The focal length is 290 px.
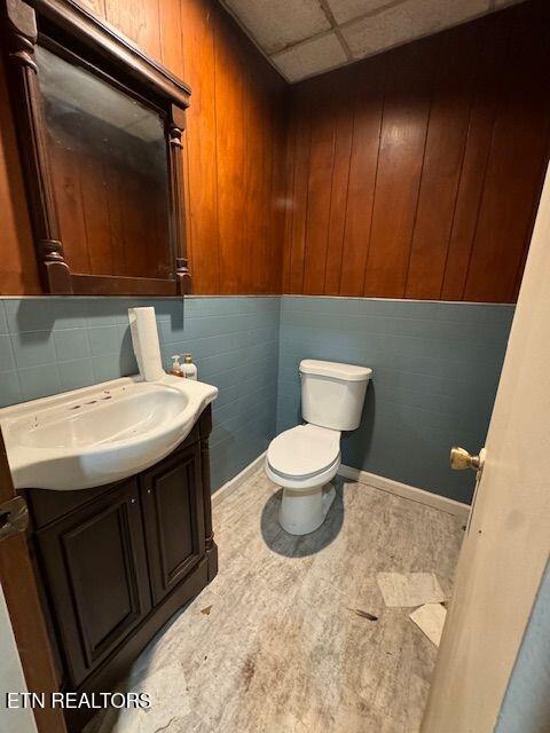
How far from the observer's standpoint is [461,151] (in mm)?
1420

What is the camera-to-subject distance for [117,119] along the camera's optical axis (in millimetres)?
1053

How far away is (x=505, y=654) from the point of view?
0.28 m

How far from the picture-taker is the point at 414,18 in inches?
51.2

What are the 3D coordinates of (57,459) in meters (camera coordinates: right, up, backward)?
(-0.46, -0.20, -0.62)

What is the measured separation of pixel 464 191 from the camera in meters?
1.44

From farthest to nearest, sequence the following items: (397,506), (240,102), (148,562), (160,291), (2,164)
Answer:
(397,506), (240,102), (160,291), (148,562), (2,164)

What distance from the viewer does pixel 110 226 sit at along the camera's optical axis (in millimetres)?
1078

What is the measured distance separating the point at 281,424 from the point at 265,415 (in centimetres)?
21

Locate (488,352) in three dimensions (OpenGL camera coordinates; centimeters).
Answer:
(110, 7, -149)

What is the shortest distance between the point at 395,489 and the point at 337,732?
3.98 feet

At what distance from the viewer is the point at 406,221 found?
158 cm

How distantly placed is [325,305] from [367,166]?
785 mm

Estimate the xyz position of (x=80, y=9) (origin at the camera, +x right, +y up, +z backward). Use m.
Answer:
(-0.56, 1.02, -0.83)

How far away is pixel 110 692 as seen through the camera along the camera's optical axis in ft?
3.00

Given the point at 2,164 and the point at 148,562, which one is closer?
the point at 2,164

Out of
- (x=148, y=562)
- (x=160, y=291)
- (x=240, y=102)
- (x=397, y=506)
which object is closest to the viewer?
(x=148, y=562)

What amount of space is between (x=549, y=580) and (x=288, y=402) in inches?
76.0

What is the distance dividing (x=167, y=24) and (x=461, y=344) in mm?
1863

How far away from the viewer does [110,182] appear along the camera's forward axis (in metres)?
1.07

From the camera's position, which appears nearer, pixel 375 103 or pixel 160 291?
pixel 160 291

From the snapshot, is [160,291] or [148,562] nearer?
[148,562]

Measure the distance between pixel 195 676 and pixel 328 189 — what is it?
2.31 metres
